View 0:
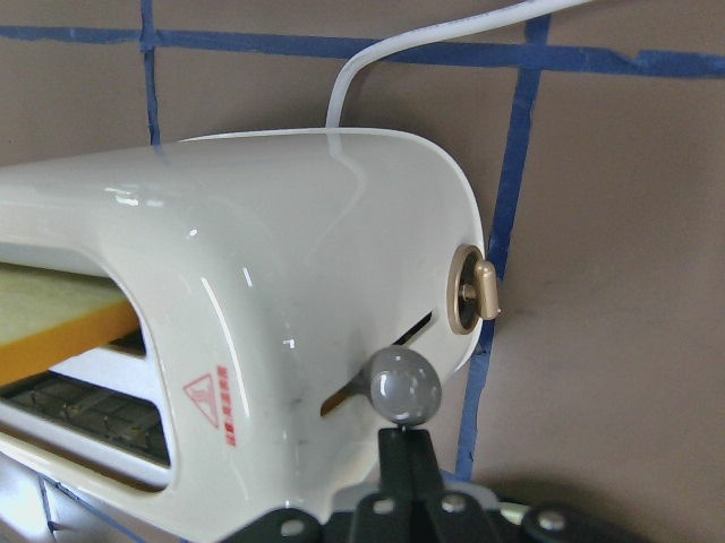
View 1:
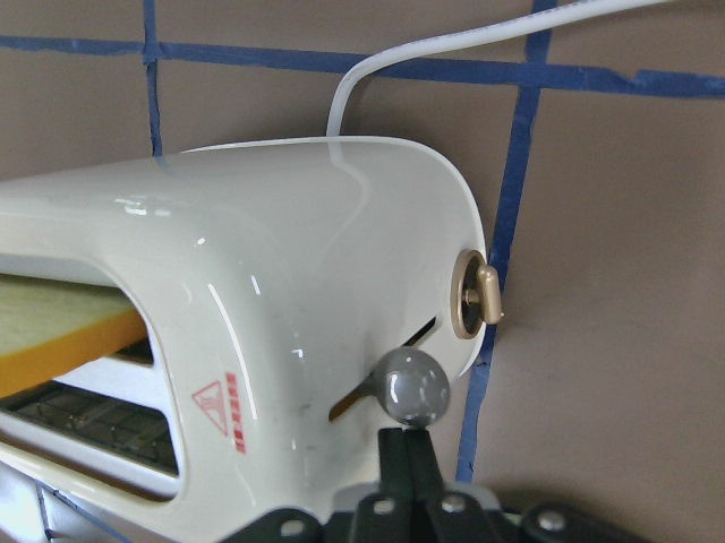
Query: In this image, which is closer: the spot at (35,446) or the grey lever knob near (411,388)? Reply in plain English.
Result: Comparing the spot at (35,446) with the grey lever knob near (411,388), the nearer to the camera is the grey lever knob near (411,388).
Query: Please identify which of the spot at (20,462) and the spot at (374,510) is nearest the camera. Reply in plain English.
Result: Of the spot at (20,462) and the spot at (374,510), the shallower in depth is the spot at (374,510).
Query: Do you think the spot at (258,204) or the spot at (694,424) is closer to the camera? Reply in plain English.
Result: Of the spot at (258,204) and the spot at (694,424), the shallower in depth is the spot at (258,204).
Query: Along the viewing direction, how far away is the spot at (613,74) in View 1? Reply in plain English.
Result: The camera depth at the spot at (613,74) in View 1 is 21.8 cm.
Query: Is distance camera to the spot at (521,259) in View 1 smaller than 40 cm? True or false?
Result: True.
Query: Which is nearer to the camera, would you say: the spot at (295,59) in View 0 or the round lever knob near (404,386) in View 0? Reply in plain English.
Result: Weighing the spot at (295,59) in View 0 against the round lever knob near (404,386) in View 0 for camera distance, the nearer is the round lever knob near (404,386) in View 0.
